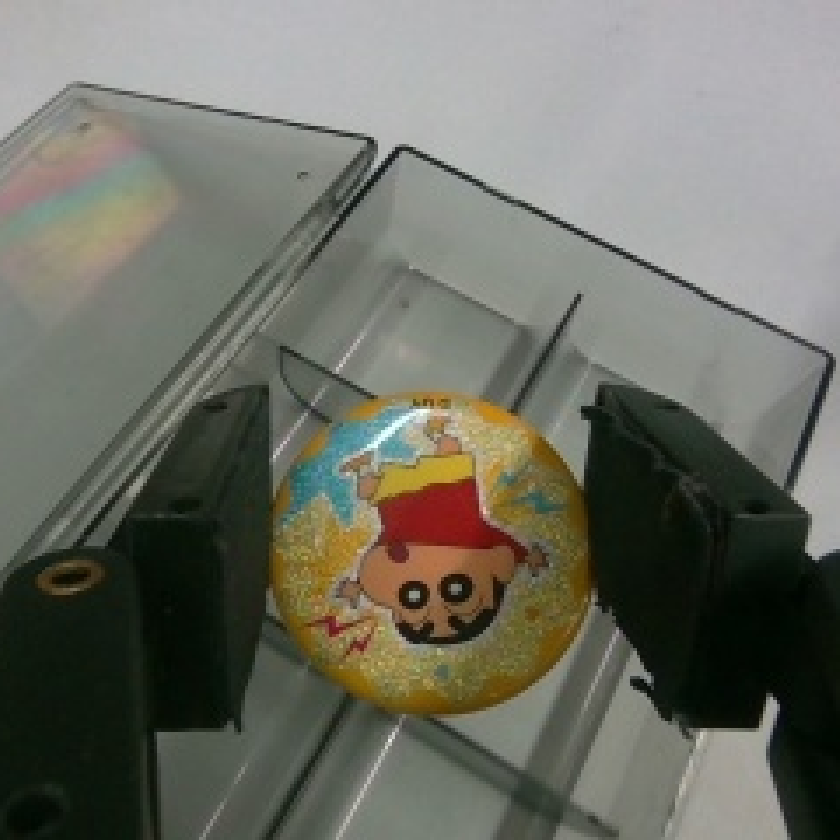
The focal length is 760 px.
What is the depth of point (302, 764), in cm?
16.9
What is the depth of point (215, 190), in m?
0.250
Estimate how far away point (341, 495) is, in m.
0.093
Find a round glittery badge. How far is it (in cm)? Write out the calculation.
Pixel: (428, 512)
Edge pixels: (432, 393), (432, 712)
Size in the image = 712 - 393 = 319 px
Actual size ≈ 3.8 cm
Depth = focal length * actual size / size in the image = 760 * 3.8 / 319 = 9.1 cm
